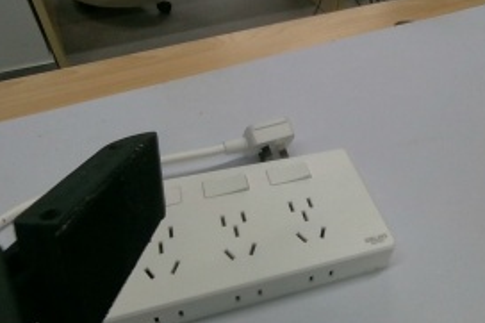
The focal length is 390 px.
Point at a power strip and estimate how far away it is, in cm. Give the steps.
Location: (273, 229)
Endpoints: (214, 171), (250, 304)
Apparent size = √((250 − 214)² + (304 − 171)²) = 138 px
Actual size ≈ 8.9 cm
Distance from the camera = focal length × actual size / apparent size = 390 × 8.9 / 138 = 25.2 cm
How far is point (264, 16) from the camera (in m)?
1.786
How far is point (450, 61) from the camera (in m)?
0.443
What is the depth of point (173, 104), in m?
0.356
